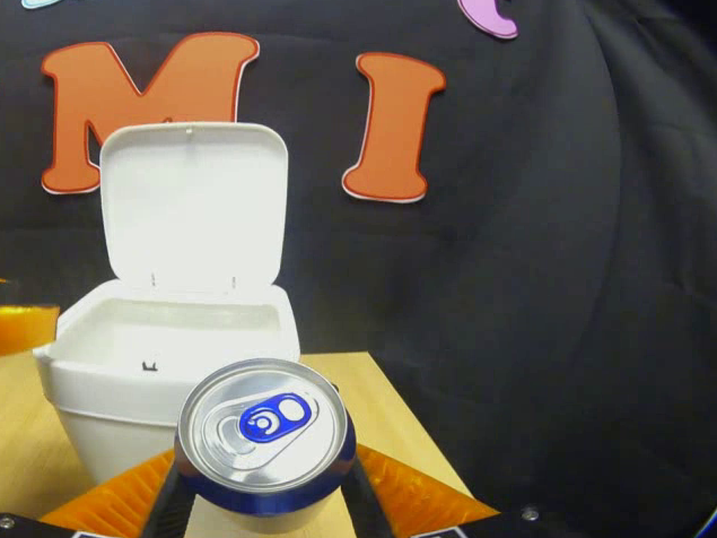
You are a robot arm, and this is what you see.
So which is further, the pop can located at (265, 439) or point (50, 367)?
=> point (50, 367)
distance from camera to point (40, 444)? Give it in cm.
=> 28.2
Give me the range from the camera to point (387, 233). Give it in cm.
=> 61.2
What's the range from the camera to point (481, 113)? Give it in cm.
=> 55.1
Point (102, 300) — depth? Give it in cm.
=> 26.6
